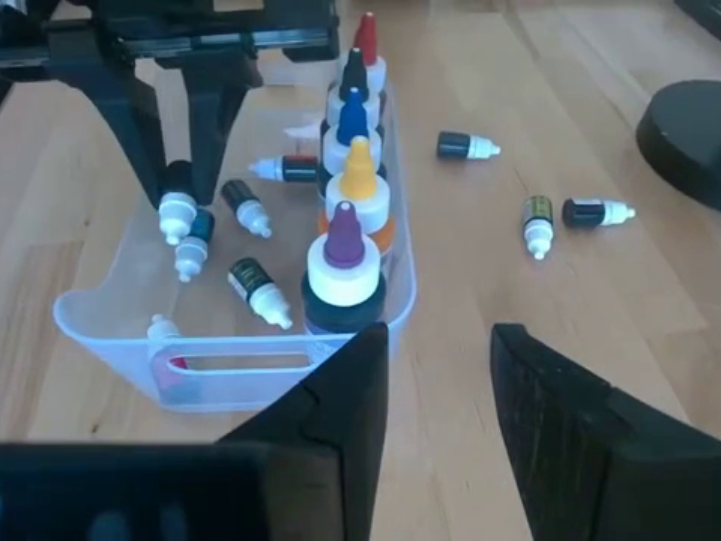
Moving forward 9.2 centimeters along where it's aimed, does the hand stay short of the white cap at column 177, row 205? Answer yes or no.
yes

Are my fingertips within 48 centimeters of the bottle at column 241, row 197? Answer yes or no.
yes

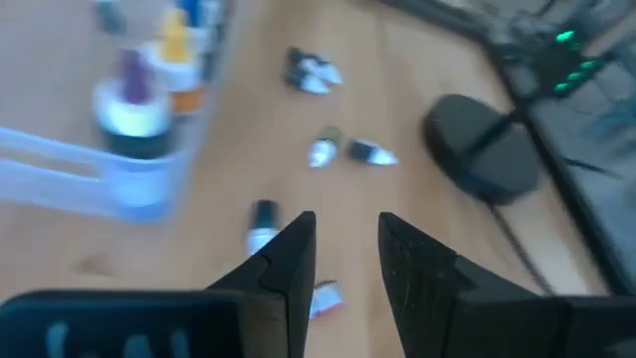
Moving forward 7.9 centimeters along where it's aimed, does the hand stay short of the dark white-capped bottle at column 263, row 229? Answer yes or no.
yes

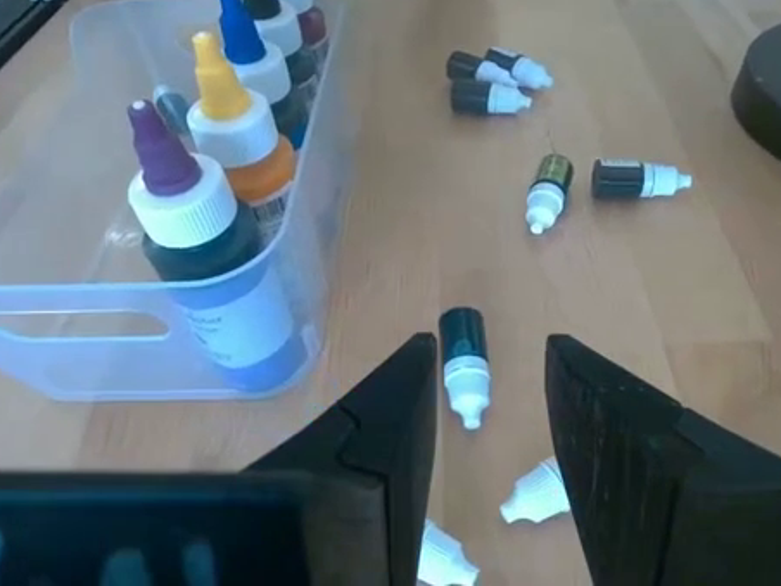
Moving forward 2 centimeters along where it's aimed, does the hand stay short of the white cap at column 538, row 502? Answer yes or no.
yes

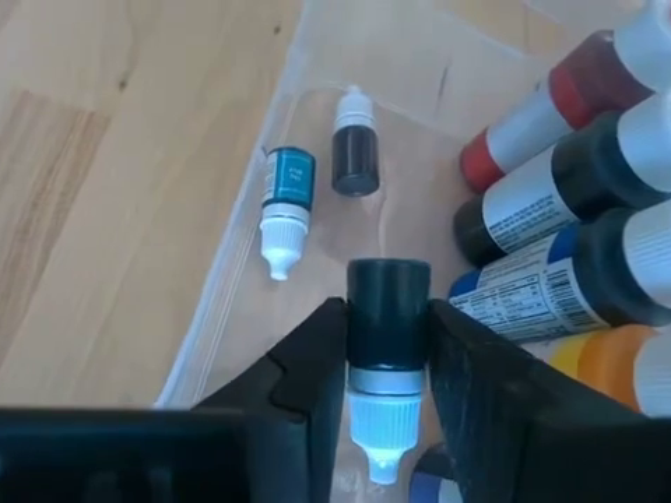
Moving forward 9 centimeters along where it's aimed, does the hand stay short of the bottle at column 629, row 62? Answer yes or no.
no

